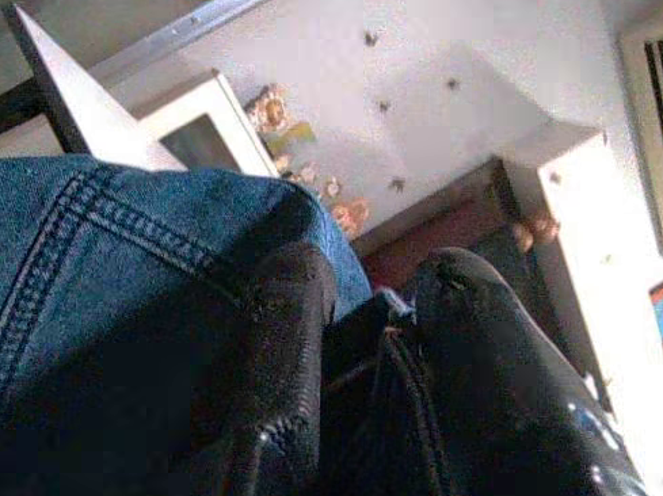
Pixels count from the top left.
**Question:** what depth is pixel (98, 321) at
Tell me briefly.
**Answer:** 11.8 centimeters or so.

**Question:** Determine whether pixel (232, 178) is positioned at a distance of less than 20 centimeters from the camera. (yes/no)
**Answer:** Yes

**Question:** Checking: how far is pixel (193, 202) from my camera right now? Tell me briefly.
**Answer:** 12.3 centimeters.

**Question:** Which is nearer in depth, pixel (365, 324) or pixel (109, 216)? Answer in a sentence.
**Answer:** Pixel (365, 324) is nearer.

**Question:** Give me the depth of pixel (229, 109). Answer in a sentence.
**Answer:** I'd estimate 111.1 centimeters.

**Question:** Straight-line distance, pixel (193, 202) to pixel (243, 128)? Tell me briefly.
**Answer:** Looks like 104.9 centimeters.

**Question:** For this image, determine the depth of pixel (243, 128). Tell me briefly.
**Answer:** 113.3 centimeters, roughly.

